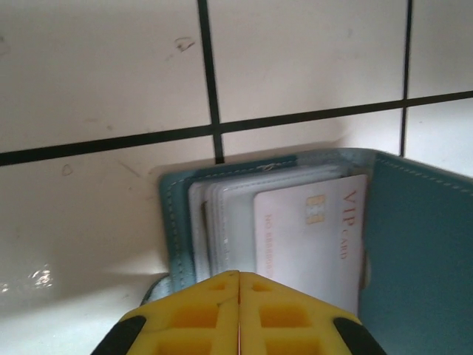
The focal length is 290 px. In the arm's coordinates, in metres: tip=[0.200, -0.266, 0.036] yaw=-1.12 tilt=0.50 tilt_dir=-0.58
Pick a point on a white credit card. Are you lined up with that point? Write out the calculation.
White credit card: pixel (310, 237)
Going straight down, the gripper lands at: (217, 259)
Gap right in the image ≈ 0.040 m
Gap up in the image ≈ 0.003 m
Image right, in the arm's axes = (cos(yaw), sin(yaw)) = (cos(-1.12), sin(-1.12)) = (0.436, -0.900)
Image up, in the arm's axes = (-sin(yaw), cos(yaw)) = (0.900, 0.436)
Move = gap right * image right + gap up * image up = 0.040 * (0.436, -0.900) + 0.003 * (0.900, 0.436) = (0.020, -0.035) m
Goal = tip + move = (0.200, -0.266) + (0.020, -0.035) = (0.220, -0.301) m
Distance to move = sqrt(0.020^2 + (-0.035)^2) = 0.040 m
Lined up (within 0.02 m)? 0.040 >= 0.02, so no
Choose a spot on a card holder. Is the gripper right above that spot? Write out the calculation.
Card holder: pixel (421, 244)
Going straight down, the gripper lands at: (217, 259)
Gap right in the image ≈ 0.067 m
Gap up in the image ≈ 0.007 m
Image right, in the arm's axes = (cos(yaw), sin(yaw)) = (cos(-1.12), sin(-1.12)) = (0.436, -0.900)
Image up, in the arm's axes = (-sin(yaw), cos(yaw)) = (0.900, 0.436)
Move = gap right * image right + gap up * image up = 0.067 * (0.436, -0.900) + 0.007 * (0.900, 0.436) = (0.036, -0.057) m
Goal = tip + move = (0.200, -0.266) + (0.036, -0.057) = (0.236, -0.323) m
Distance to move = sqrt(0.036^2 + (-0.057)^2) = 0.067 m
Lined up (within 0.02 m)? 0.067 >= 0.02, so no
